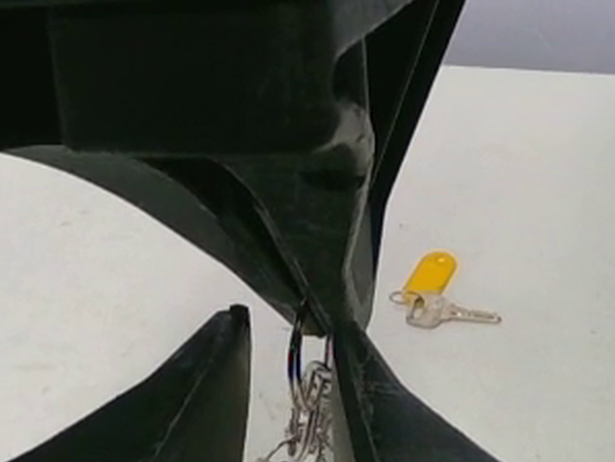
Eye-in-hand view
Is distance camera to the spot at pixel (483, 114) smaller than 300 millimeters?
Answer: no
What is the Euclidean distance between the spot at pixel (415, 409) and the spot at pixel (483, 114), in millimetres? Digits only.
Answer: 559
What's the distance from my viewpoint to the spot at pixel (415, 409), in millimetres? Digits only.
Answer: 98
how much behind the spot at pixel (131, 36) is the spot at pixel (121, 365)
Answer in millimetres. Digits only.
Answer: 422
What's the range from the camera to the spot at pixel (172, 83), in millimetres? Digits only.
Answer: 62
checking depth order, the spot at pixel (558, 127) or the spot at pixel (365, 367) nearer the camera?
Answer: spot at pixel (365, 367)
